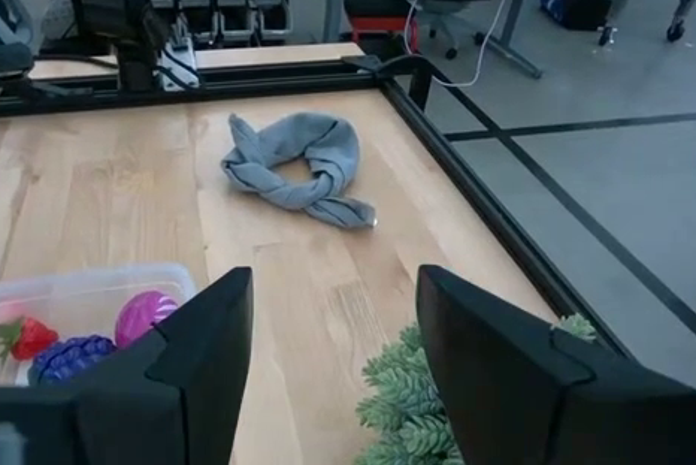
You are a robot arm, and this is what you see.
[request] Which wording, closer to or farther from, turns 'the red strawberry seen at x=24, y=335 is ___ the lens than the spiky green plant' into a correct statement?
[reply] farther from
[request] Suppose a robot drags the red strawberry seen at x=24, y=335 a little to the left. Relative to the image, is that away from the centre or toward the centre?
[reply] away from the centre
[request] From the camera's view, is the claim 'the red strawberry seen at x=24, y=335 is not right of the spiky green plant' mistaken?
[reply] no
[request] Suppose you list the objects from nearest to farthest relative to the camera. Is the spiky green plant listed later than the red strawberry seen at x=24, y=335?
[reply] no
[request] If a right-to-left scan line sweeps across the photo, does it pass the gripper before or after the spiky green plant?
[reply] after
